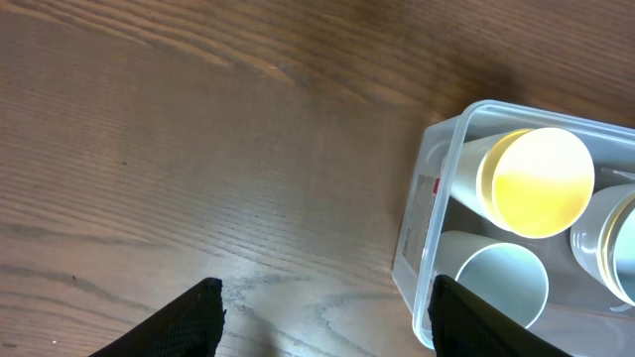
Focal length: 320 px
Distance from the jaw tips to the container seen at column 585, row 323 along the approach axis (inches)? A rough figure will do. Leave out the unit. 7
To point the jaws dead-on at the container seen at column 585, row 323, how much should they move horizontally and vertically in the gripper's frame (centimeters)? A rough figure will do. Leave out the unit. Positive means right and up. (30, -23)
